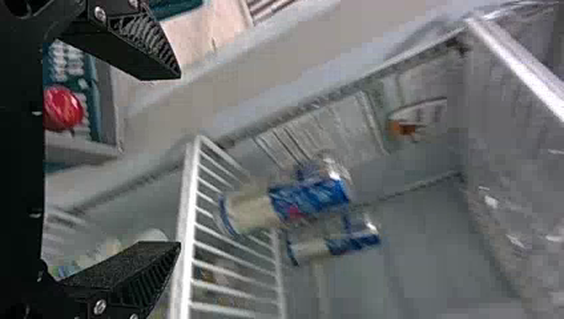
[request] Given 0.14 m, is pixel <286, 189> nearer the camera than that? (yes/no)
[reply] No.
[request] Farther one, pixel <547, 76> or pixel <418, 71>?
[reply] Pixel <418, 71>.
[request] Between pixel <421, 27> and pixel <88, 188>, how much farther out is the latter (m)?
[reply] 0.138 m.
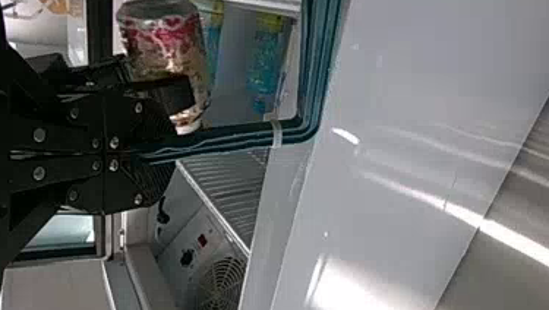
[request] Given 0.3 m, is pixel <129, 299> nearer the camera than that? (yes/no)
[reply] No.
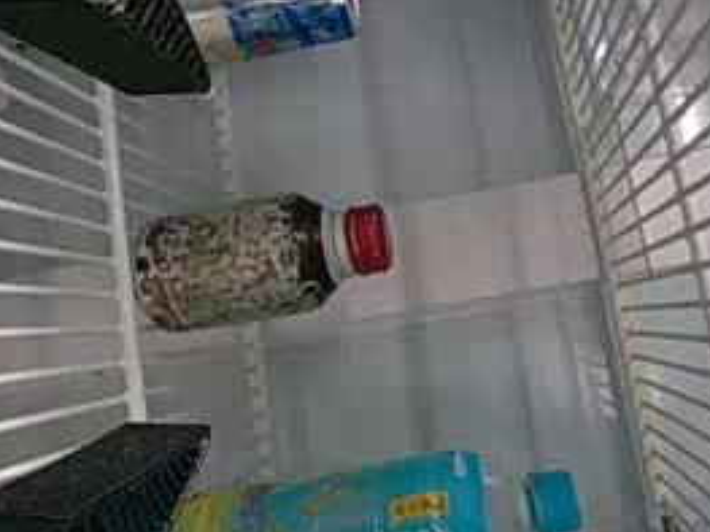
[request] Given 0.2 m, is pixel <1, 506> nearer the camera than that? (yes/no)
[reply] Yes.
